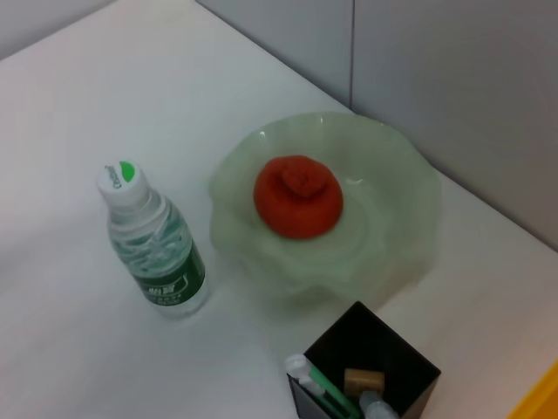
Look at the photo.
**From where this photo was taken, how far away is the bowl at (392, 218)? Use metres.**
0.531

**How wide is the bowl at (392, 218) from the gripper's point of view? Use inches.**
8.6

